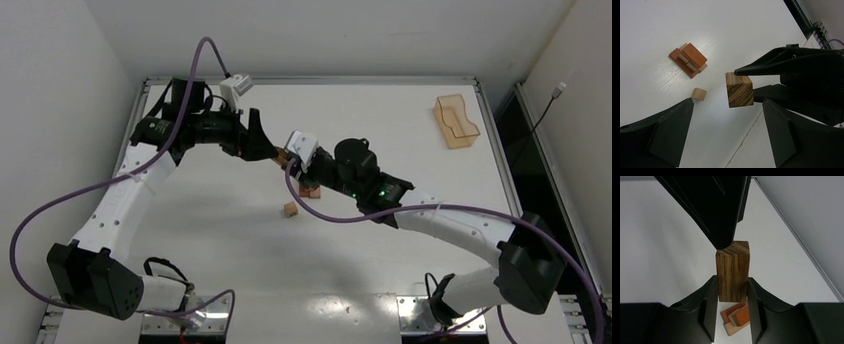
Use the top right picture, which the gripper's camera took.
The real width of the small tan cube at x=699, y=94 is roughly 3.6 cm.
